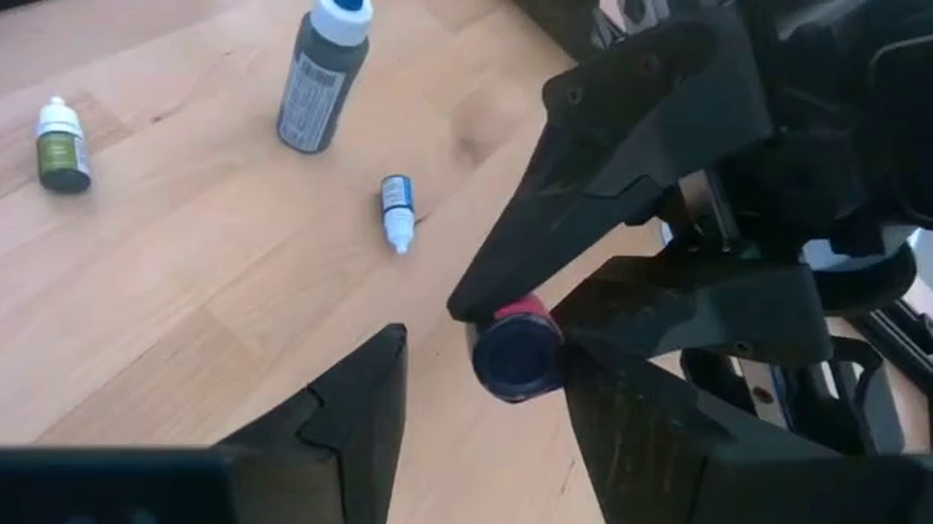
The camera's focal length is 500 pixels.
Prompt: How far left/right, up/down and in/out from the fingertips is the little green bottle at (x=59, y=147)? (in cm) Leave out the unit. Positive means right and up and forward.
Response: [-18.5, 3.1, 13.8]

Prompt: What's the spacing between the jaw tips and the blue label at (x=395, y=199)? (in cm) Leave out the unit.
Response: 20.4

